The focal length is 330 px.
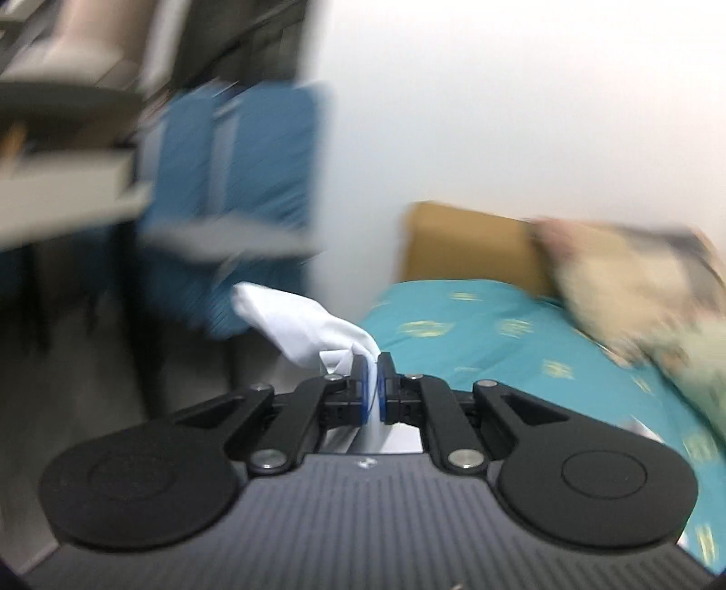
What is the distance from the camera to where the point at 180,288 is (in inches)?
31.53

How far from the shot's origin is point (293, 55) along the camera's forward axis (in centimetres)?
111.8

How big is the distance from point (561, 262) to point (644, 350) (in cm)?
29.0

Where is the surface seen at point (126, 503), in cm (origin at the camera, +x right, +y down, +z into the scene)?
(-4.0, 3.7, 3.5)

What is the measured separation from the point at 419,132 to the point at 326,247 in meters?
0.50

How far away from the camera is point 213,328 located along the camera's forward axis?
0.78 meters

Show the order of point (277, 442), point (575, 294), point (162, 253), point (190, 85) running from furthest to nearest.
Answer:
point (190, 85), point (162, 253), point (575, 294), point (277, 442)

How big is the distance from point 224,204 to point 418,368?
1021 millimetres

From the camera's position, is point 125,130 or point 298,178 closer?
point 125,130

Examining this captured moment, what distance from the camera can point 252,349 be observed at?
3.790 ft

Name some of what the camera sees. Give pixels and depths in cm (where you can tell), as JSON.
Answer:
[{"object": "white shirt", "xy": [313, 327]}, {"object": "tan headboard", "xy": [468, 245], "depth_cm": 87.1}, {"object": "blurred patterned pillow", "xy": [635, 277], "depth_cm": 62.5}, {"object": "blue chair", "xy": [245, 159], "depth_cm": 110.3}, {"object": "teal bed sheet", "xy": [477, 331], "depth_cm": 55.5}]

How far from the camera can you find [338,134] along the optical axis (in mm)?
1064

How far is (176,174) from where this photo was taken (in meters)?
1.16

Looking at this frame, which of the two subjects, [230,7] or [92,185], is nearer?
[92,185]

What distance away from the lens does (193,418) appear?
7.1cm

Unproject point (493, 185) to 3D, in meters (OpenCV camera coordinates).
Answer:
(0.377, -0.282, 0.945)

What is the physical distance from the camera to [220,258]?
2.347 ft

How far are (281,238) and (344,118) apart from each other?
465 millimetres
